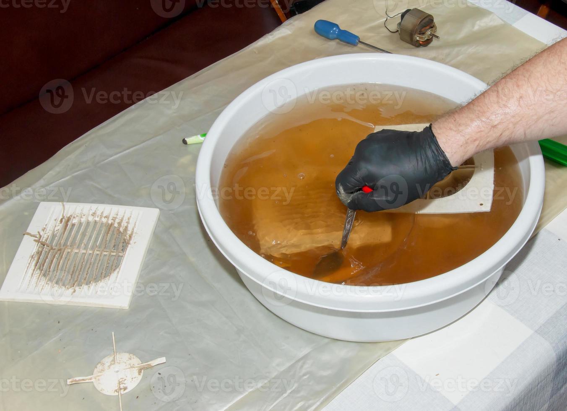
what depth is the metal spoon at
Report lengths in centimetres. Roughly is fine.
Approximately 95 centimeters.
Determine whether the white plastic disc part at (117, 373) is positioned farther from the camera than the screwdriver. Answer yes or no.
No.
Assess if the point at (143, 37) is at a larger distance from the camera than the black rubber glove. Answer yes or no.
Yes.
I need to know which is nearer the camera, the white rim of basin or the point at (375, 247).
The white rim of basin.
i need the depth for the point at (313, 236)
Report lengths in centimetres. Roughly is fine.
Approximately 98 centimeters.
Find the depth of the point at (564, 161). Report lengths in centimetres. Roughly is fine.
Approximately 103 centimeters.
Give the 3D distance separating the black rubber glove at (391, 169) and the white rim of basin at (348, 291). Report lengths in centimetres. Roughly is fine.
Approximately 18 centimeters.
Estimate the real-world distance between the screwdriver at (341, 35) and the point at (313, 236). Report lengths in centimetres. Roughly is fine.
Approximately 43 centimeters.
